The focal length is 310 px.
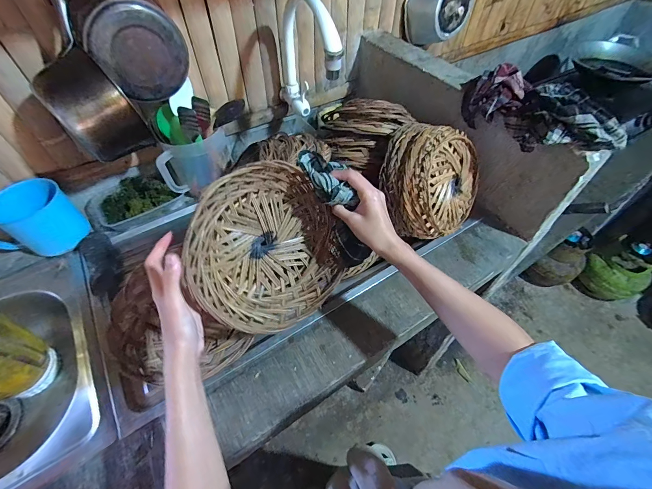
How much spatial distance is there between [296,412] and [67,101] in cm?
54.6

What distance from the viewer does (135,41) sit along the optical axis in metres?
0.457

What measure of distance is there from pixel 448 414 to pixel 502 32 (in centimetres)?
144.5

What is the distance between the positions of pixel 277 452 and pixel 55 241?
1.036 metres

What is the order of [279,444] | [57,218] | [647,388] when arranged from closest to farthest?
1. [57,218]
2. [279,444]
3. [647,388]

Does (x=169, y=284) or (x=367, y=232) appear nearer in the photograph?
(x=169, y=284)

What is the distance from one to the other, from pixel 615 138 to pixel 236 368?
2.294ft

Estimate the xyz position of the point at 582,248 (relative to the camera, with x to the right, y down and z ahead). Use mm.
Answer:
(1190, 17, 1430)

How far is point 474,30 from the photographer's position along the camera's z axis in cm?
98.6

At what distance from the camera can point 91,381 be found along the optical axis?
469 millimetres

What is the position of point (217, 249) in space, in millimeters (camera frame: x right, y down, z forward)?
(-144, 6, 406)

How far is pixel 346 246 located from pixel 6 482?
539mm

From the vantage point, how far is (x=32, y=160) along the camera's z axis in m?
0.575

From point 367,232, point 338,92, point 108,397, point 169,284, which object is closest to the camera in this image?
point 169,284

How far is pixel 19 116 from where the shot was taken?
0.527m

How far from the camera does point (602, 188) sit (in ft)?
3.355

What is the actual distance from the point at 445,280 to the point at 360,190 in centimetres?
15.6

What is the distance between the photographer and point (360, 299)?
555 millimetres

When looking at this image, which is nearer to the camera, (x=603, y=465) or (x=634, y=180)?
(x=603, y=465)

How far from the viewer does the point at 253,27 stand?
635mm

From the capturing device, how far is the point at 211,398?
0.454 metres

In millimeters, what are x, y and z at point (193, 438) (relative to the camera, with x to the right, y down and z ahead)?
(-131, 193, 306)
